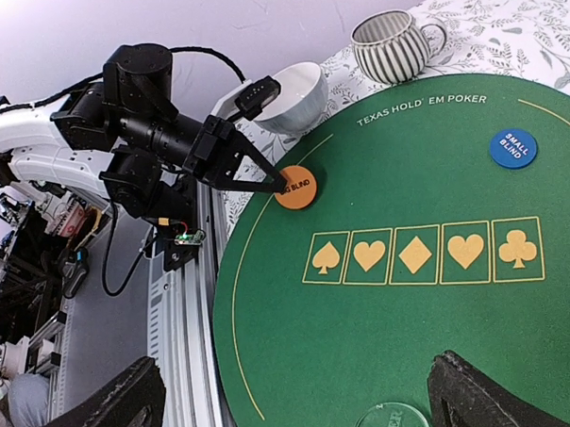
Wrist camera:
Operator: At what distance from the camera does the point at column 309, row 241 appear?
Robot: About 339 mm.
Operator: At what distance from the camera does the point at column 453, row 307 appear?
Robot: About 220 mm.
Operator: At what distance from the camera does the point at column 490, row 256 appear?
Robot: About 221 mm.
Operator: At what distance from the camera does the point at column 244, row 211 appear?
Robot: About 428 mm.
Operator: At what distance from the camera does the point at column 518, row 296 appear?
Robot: About 192 mm.
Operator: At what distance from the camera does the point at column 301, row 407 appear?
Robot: About 245 mm.
